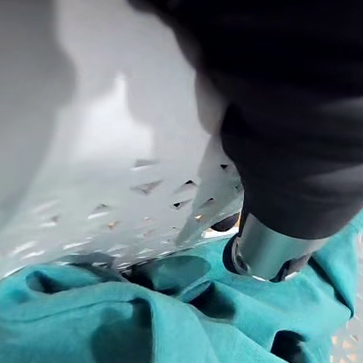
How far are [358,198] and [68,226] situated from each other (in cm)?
7.8

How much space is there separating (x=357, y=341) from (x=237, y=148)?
183 millimetres

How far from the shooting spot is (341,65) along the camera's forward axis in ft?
0.148

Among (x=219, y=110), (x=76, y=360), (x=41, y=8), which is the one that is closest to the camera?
(x=41, y=8)

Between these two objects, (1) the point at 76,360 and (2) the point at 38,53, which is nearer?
(2) the point at 38,53

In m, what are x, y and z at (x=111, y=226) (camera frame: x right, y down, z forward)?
(-0.023, 0.014, 0.088)

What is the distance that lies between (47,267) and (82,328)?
2.3 cm

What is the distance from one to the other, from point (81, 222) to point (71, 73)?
4.7cm

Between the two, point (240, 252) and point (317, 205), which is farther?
point (240, 252)

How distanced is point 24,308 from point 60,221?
0.105 feet

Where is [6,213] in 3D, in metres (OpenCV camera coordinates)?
(-0.040, 0.007, 0.064)

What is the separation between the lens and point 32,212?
0.069 meters

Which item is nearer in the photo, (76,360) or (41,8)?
(41,8)

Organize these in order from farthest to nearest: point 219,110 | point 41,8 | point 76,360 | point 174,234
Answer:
point 174,234, point 76,360, point 219,110, point 41,8

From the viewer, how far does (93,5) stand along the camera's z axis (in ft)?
0.145

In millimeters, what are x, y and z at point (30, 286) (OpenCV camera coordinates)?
(-48, 34, 89)

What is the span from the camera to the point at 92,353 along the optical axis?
0.085m

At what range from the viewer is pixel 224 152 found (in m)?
0.072

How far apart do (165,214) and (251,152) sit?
0.142 ft

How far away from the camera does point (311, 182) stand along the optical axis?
57 mm

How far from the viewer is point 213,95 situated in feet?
0.200

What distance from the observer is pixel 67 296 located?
87mm

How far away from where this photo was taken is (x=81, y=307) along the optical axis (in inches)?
3.47
